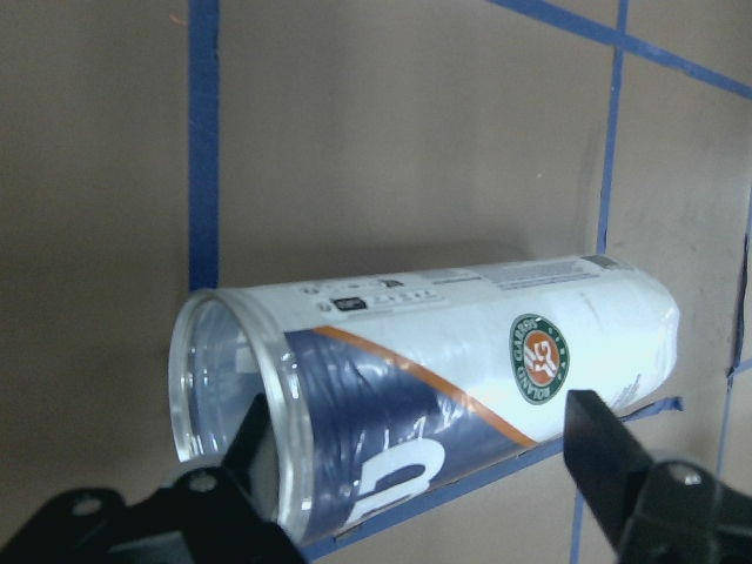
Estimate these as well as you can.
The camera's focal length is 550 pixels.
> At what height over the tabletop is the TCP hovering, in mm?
70 millimeters
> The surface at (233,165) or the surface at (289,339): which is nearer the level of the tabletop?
The surface at (233,165)
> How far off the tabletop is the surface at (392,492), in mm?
74 millimeters
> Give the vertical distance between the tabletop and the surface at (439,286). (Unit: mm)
53 millimeters
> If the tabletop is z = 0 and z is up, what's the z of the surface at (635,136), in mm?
0 millimeters
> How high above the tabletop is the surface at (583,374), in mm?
76 millimeters
